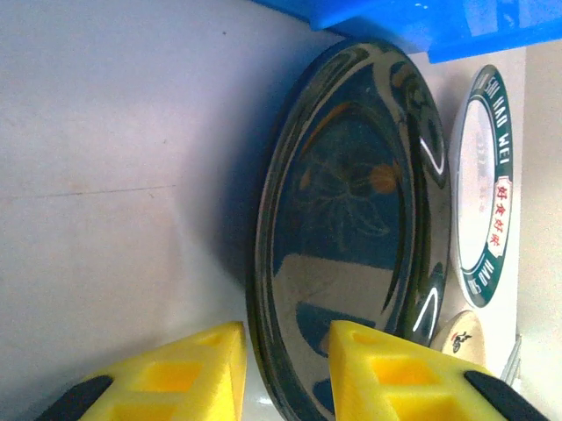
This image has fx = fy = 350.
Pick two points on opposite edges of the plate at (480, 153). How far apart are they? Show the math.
Real size ≈ 17.0 cm
Opposite edges: (481, 69), (481, 306)
Apparent size = 306 - 69 = 237 px
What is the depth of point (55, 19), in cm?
6.4
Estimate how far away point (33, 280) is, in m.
0.06
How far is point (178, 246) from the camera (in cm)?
8.6
